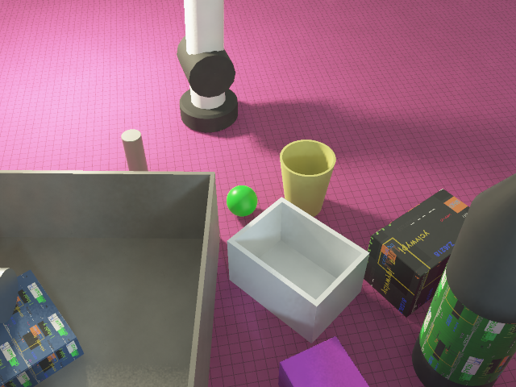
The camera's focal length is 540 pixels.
Which is nearest the camera out of the box @ (415, 251) and the ball @ (242, 201)?
The box
I need the actual distance from the cylinder @ (134, 150) to the spot at pixel (456, 339), not the on-screen one.
19.1 inches
If you measured straight from the spot at pixel (231, 157) to the box @ (415, 251) with a ruler, what would you get?
13.5 inches
What depth does the camera see the cylinder @ (134, 150) at?
30.1 inches
Along the viewing direction, how far away is the cup @ (306, 164)?
29.7 inches
